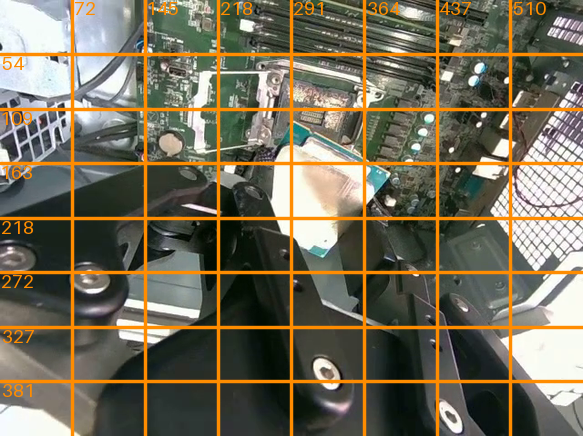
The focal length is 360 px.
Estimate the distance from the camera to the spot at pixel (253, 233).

9.1 cm.

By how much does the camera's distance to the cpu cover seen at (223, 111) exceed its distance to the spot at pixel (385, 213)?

15.1 cm.

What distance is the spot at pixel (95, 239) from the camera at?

6.9 cm.

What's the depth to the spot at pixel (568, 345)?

23.7 cm.

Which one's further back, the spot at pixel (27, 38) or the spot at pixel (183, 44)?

The spot at pixel (183, 44).

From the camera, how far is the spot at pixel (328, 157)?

13.8 cm.

